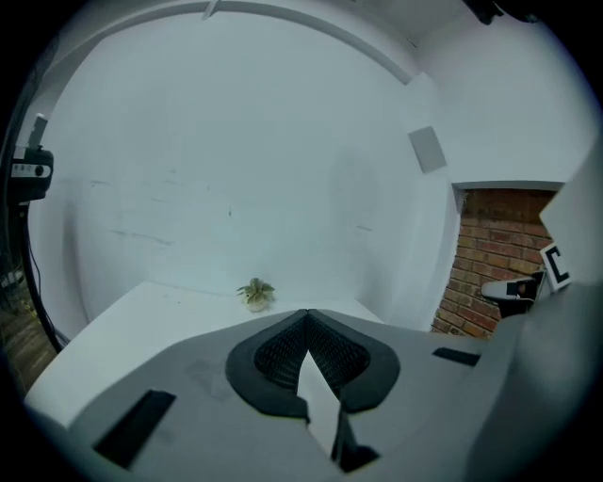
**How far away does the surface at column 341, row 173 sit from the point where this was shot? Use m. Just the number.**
0.45

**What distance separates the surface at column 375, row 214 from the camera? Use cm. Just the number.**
52

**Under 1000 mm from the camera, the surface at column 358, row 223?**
yes

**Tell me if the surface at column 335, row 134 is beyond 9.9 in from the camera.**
yes

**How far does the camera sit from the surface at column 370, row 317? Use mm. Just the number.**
436

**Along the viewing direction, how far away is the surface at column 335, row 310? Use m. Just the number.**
0.46

